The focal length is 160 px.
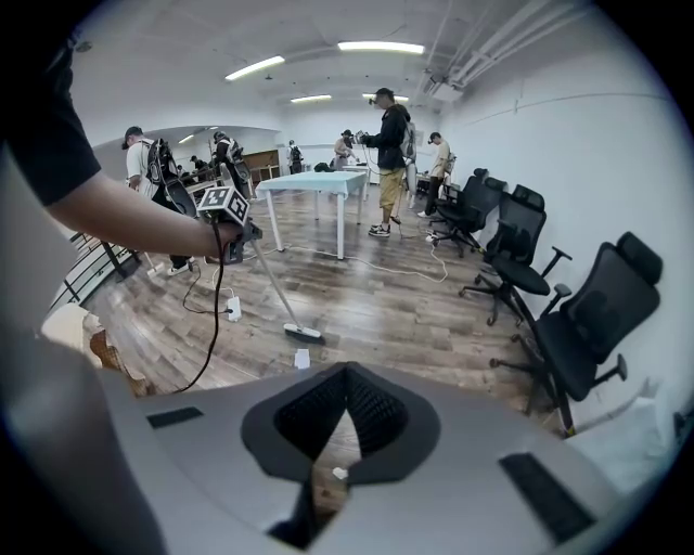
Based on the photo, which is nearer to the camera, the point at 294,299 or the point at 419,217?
the point at 294,299

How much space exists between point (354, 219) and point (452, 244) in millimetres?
1582

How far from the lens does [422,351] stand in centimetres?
91.6

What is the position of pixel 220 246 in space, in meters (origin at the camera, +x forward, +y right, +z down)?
(0.277, -0.256, -0.070)

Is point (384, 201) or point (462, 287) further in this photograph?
point (384, 201)

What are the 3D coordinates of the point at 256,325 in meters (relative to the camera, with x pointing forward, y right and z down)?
(1.008, -0.624, 0.303)

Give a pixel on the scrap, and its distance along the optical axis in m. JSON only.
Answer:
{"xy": [301, 359], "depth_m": 0.859}

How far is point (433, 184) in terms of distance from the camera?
2.644 metres

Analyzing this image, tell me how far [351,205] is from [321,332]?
3.007m

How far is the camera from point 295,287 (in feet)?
4.288

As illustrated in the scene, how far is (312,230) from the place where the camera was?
7.206ft

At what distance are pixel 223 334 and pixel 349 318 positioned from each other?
34.59 inches

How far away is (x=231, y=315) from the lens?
1031 millimetres

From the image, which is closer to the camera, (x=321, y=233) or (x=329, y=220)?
(x=321, y=233)

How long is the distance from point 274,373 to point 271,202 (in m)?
1.426

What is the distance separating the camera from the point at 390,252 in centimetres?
182.5

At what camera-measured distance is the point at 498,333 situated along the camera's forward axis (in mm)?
995

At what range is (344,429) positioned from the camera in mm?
611
